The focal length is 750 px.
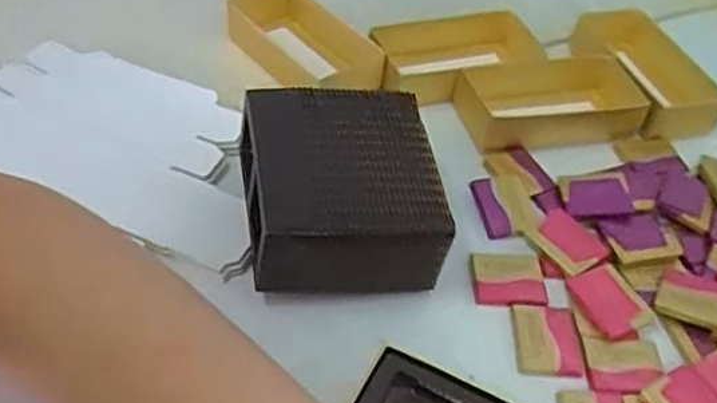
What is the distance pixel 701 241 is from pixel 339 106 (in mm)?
224

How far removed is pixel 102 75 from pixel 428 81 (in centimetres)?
21.5

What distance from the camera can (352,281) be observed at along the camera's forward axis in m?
0.39

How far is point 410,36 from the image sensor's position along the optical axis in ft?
1.75

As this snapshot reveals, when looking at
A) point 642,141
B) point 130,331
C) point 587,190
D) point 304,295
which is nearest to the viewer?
point 130,331

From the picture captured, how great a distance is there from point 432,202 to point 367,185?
1.35 inches

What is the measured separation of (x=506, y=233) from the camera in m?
0.43

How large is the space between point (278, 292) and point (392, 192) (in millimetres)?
78

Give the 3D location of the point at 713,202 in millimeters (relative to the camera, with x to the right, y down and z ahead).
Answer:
(214, 1, 456)

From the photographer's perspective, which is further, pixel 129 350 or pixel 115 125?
pixel 115 125

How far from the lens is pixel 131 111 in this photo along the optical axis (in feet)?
1.55

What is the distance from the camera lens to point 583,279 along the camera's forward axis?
41.1cm

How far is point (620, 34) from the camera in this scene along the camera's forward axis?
1.883 ft

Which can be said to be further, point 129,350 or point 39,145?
point 39,145

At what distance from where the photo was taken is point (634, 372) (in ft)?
1.24

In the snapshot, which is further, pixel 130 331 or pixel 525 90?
pixel 525 90

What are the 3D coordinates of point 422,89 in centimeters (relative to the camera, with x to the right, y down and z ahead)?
(4.2, -7.5, 49.8)

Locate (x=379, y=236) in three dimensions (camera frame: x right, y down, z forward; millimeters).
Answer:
(10, 17, 364)

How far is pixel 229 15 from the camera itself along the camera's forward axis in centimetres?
53.5

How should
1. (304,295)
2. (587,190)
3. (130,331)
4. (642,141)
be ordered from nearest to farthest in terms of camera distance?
(130,331) → (304,295) → (587,190) → (642,141)

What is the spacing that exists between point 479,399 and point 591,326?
97 millimetres

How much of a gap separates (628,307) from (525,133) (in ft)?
0.45

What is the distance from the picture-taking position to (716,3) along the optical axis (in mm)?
652
